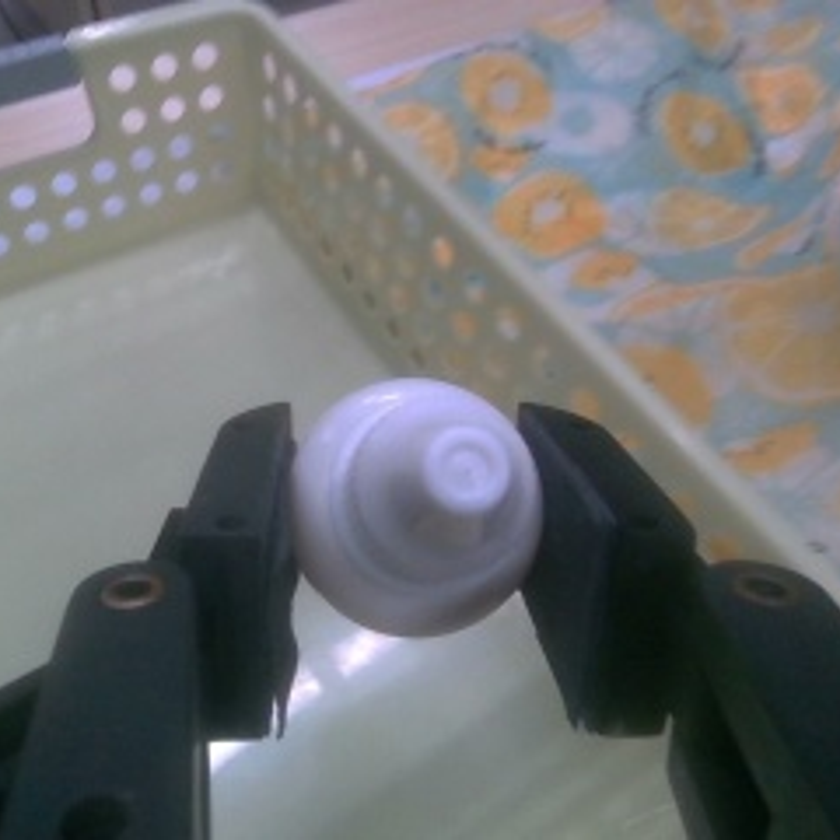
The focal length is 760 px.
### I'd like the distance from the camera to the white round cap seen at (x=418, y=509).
Estimated at 8.2 cm.

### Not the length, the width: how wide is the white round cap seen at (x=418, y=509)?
2.9 cm

